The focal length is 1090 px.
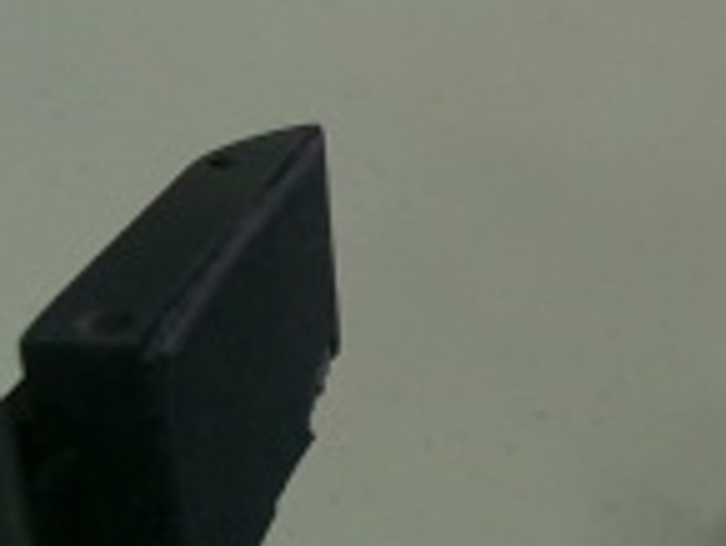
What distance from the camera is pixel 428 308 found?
0.551 feet

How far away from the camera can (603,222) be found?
17.2 cm

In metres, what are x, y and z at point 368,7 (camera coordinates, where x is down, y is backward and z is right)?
(-0.051, -0.211, 0.001)

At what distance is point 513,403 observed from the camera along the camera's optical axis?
0.513 feet

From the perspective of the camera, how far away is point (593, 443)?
0.15m

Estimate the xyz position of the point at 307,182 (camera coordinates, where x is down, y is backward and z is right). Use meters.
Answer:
(-0.008, -0.095, -0.004)

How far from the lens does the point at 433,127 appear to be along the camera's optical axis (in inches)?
7.48

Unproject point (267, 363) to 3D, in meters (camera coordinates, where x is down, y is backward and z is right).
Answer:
(0.007, -0.088, -0.007)

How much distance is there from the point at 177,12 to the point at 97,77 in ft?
0.07

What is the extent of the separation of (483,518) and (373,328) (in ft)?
0.11

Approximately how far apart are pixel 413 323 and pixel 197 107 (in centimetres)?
6.2

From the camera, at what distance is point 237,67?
205 millimetres

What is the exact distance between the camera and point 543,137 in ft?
0.60

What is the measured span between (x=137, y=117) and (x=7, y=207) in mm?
26

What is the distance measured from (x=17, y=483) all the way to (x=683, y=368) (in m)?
0.11

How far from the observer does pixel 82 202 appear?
0.628ft

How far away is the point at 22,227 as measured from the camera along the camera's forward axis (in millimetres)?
190

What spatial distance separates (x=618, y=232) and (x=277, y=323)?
9.4 cm
